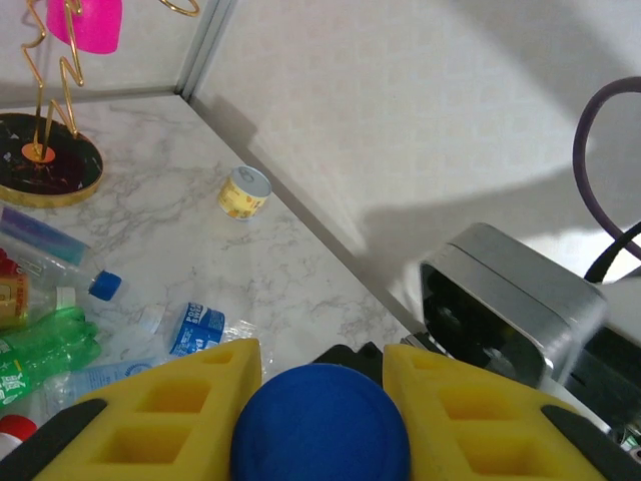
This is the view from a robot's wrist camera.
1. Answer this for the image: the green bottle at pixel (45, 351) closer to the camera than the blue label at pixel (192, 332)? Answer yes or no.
Yes
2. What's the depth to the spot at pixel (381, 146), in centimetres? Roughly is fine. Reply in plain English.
The spot at pixel (381, 146) lies at roughly 71 centimetres from the camera.
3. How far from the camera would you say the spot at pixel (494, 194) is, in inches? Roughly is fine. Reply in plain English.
The spot at pixel (494, 194) sits 25 inches from the camera.
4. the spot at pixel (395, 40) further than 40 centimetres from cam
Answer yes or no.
Yes
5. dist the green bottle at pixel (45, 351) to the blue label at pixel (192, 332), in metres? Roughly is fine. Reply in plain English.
A straight line from the green bottle at pixel (45, 351) to the blue label at pixel (192, 332) would be 0.14 metres long.
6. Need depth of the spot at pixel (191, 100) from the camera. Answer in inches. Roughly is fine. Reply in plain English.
The spot at pixel (191, 100) sits 34 inches from the camera.
